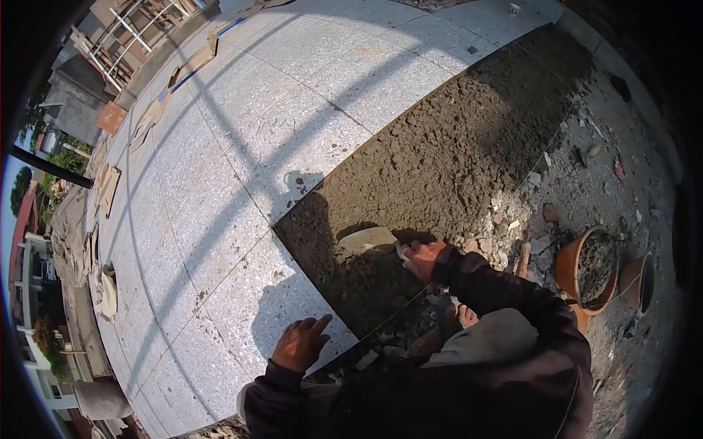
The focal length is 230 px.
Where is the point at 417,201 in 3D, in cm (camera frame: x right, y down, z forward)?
(18.7, -9.2, 56.8)

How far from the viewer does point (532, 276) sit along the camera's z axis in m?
0.472

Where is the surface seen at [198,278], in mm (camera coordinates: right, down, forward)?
(-545, 155, 689)

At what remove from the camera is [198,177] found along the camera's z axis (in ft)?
2.473

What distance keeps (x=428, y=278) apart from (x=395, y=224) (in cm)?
19.2

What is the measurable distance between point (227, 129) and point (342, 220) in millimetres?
640

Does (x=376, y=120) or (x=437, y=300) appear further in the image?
(x=376, y=120)

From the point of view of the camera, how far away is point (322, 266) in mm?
607

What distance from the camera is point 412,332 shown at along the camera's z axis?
55.0 centimetres

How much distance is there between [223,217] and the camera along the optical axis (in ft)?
2.258

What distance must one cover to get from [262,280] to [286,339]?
316mm

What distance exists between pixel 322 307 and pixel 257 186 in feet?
1.397

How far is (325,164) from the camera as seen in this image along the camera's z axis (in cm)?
62.3

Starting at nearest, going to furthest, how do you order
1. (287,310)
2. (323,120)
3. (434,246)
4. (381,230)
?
(434,246) < (381,230) < (287,310) < (323,120)

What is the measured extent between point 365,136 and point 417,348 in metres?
0.609

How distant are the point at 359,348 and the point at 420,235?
34.2 centimetres

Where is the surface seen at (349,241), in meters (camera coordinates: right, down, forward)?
(0.009, 0.012, 0.552)

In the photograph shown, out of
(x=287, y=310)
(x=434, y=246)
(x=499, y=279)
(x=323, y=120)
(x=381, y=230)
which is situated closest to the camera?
(x=499, y=279)

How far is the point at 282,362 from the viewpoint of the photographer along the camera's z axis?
301mm

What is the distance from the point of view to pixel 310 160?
25.09 inches

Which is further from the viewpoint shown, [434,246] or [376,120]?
[376,120]

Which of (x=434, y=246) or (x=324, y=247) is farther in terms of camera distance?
(x=324, y=247)

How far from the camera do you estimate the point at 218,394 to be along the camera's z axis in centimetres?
61.9
